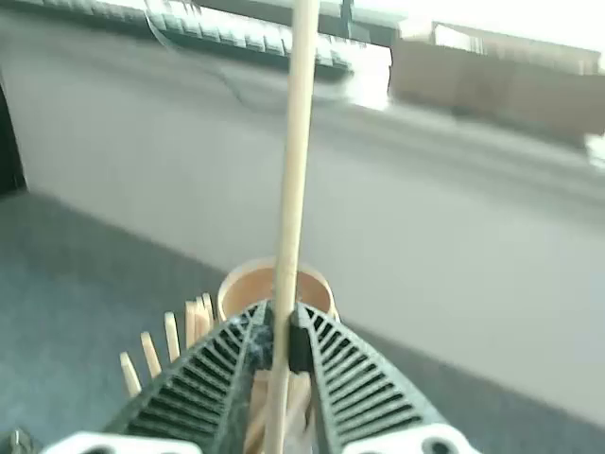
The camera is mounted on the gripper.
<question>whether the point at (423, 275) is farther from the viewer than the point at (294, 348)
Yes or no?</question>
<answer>Yes.</answer>
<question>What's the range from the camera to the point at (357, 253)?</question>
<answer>0.518 meters.</answer>
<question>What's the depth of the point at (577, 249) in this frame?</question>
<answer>0.412 meters.</answer>
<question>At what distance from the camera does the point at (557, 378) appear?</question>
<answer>0.471 meters.</answer>
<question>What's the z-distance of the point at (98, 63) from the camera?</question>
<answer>0.549 meters.</answer>
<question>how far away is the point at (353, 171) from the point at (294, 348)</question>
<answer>0.365 meters.</answer>
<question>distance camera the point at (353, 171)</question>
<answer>0.469 meters.</answer>
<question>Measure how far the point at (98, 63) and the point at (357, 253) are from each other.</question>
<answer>0.409 meters.</answer>
